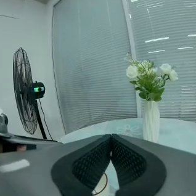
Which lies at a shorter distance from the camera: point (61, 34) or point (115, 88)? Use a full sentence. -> Between point (115, 88) and point (61, 34), the nearer to the camera turns out to be point (115, 88).
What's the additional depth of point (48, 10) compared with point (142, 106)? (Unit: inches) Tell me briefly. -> Relative to point (142, 106), point (48, 10) is further back by 17.7 inches.
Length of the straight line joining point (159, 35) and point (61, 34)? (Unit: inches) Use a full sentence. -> Point (61, 34) lies at a distance from point (159, 35) of about 45.1 inches.
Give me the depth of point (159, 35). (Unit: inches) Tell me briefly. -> Point (159, 35) appears at a camera distance of 18.5 inches.
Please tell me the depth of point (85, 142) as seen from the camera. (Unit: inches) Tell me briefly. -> The depth of point (85, 142) is 3.7 inches.
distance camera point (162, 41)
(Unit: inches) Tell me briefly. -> The scene depth at point (162, 41) is 18.6 inches.
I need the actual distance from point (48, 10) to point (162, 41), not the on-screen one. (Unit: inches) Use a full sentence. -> Taking depth into account, point (48, 10) and point (162, 41) are 71.0 inches apart.
